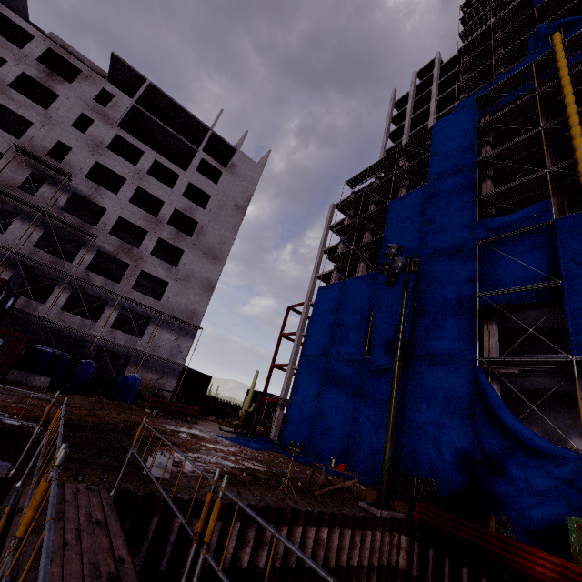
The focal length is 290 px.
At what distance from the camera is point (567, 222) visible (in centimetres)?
1591

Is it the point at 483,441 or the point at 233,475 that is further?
the point at 483,441

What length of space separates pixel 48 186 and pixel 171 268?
12179mm

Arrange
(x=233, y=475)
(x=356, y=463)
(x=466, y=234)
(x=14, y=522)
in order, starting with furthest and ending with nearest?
(x=466, y=234)
(x=356, y=463)
(x=233, y=475)
(x=14, y=522)

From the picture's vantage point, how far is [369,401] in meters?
20.6

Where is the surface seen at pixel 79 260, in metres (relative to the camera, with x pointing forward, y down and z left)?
(24.52, -2.57, 17.81)

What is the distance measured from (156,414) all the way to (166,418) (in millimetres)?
807

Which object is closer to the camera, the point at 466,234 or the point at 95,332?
the point at 466,234

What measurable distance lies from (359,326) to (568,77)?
21935mm

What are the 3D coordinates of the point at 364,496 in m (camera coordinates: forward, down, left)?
(12.72, 9.00, -3.20)

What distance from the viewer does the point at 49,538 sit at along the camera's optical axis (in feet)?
4.32

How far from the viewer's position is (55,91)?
27.3 metres

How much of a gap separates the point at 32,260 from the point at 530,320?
1439 inches

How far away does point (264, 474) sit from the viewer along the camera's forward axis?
11.5 metres

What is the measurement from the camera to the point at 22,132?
28.1 metres

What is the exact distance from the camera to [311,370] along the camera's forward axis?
26.9 meters

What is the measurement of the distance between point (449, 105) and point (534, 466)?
46.1 metres

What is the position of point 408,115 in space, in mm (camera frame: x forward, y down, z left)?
(44500, -26909, -18009)

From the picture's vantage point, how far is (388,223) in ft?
90.8

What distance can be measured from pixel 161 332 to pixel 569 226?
104 feet

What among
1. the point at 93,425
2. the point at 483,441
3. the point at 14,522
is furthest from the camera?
the point at 483,441

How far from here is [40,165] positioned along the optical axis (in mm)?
25547

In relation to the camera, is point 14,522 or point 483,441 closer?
point 14,522
